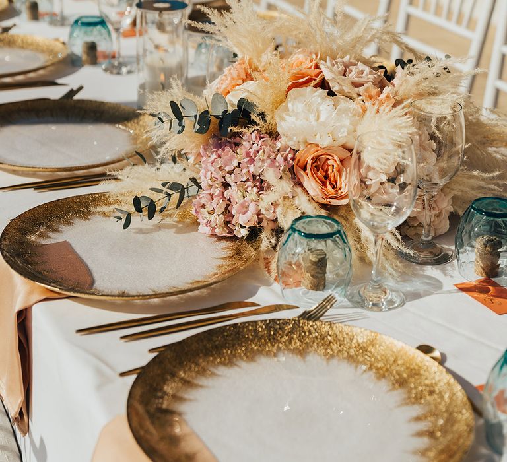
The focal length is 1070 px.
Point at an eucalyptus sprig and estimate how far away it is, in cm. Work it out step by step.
Pixel: (206, 115)
Edges: (156, 118), (259, 113)
Size in the image = sqrt((259 - 156)**2 + (118 - 113)**2) = 103 px
True size ~ 10.8 cm
Depth = focal length * true size / size in the image = 1070 * 10.8 / 103 = 112.2 cm
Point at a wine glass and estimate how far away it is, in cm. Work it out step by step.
Pixel: (381, 204)
Edges: (375, 309), (385, 131)
Size in the image = sqrt((385 - 375)**2 + (309 - 131)**2) = 178 px
True size ~ 16.5 cm
Depth = focal length * true size / size in the image = 1070 * 16.5 / 178 = 99.2 cm
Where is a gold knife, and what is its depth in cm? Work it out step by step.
Pixel: (164, 317)
Edges: (76, 332), (257, 303)
Size in the image = sqrt((257 - 76)**2 + (332 - 303)**2) = 183 px
True size ~ 17.2 cm
Depth = focal length * true size / size in the image = 1070 * 17.2 / 183 = 100.6 cm
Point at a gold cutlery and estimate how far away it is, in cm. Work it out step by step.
Pixel: (304, 316)
Edges: (119, 373), (333, 304)
Size in the image = sqrt((333 - 119)**2 + (373 - 304)**2) = 225 px
True size ~ 21.3 cm
Depth = focal length * true size / size in the image = 1070 * 21.3 / 225 = 101.3 cm
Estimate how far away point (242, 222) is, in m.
1.101
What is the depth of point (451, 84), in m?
1.159
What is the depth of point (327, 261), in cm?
100.5
